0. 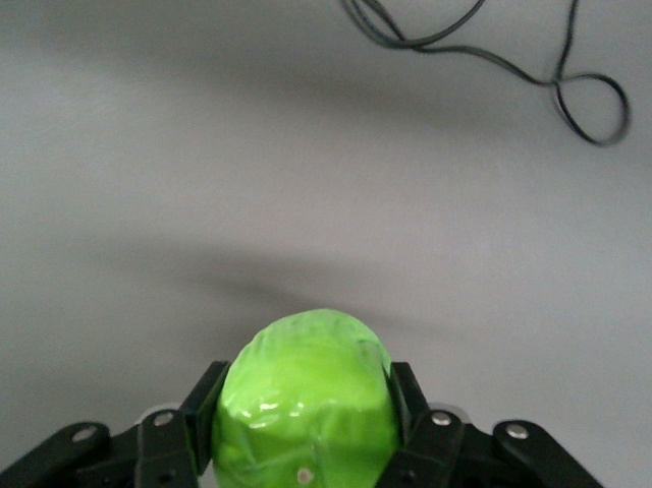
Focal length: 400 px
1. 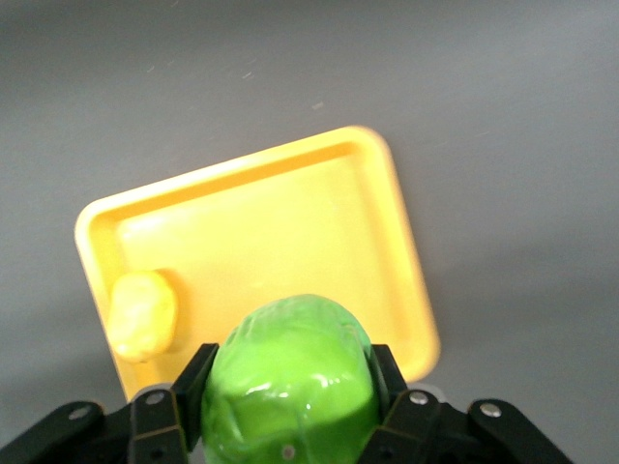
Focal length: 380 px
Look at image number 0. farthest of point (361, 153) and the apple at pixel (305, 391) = point (361, 153)
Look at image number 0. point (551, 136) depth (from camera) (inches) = 13.3
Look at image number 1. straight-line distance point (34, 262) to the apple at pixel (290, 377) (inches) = 16.9
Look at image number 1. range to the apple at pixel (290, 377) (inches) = 4.4
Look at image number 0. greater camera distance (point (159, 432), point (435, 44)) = point (435, 44)
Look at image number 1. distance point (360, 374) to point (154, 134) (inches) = 14.4
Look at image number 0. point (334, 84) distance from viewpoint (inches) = 13.4
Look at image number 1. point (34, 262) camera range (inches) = 16.3
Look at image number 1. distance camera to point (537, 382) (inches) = 15.8
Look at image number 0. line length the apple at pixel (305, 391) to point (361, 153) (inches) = 10.5
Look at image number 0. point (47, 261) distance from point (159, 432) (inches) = 13.7
